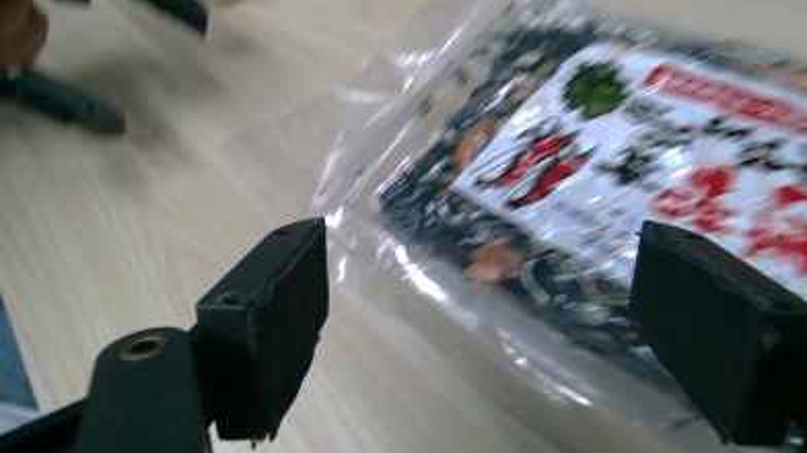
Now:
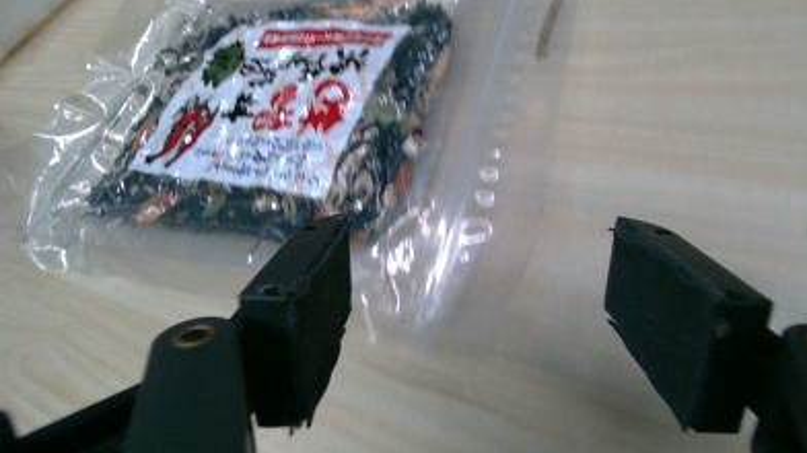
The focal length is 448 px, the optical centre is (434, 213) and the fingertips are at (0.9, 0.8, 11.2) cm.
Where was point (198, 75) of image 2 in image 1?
[556, 90]
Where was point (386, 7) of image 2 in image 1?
out of view
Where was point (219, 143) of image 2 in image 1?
[596, 207]
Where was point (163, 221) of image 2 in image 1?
[512, 294]
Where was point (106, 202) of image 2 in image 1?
[414, 219]
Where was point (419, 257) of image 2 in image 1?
out of view
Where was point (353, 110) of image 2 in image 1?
out of view
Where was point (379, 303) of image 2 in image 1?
out of view
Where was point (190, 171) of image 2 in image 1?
[549, 232]
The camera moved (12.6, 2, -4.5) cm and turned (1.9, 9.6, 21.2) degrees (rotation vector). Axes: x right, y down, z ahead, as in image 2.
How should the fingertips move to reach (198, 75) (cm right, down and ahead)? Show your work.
In image 1: (556, 90)
Lens distortion: small
Without the rotation = (556, 90) rotated by (-1.9, -9.6, -21.2) degrees = (431, 87)
Parallax in x = 431 − 198 = 233 px
Pixels from centre = 431 − 434 = -3 px
Depth = (focal length × move right − pixels from centre × move ahead) ÷ parallax = (448 × 12.6 − (-3) × (-4.5)) ÷ 233 = (5644.8 − 13.5) ÷ 233 = 5631.3 ÷ 233 = 24.2 cm
Right of the camera ≈ -12.9 cm
Down from the camera ≈ -7.5 cm
Offset = (right, down, depth) − fingertips = (-12.9, -7.5, 24.2) − (0.9, 0.8, 11.2) = (-13.8, -8.3, 13.0) cm
If I closed now, would that point be between the fingertips? no
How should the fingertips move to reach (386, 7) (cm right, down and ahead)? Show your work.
In image 1: out of view, so can't triangulate
Depth ≈ 22.6 cm
Right of the camera = (x − centre x) × depth ÷ focal length = (386 − 434) × 22.6 ÷ 448 = -2.4 cm
Down from the camera = (y − centre y) × depth ÷ focal length = (7 − 213) × 22.6 ÷ 448 = -10.4 cm
Offset = (right, down, depth) − fingertips = (-2.4, -10.4, 22.6) − (0.9, 0.8, 11.2) = (-3.3, -11.2, 11.4) cm
If I closed now, would that point be between the fingertips? no
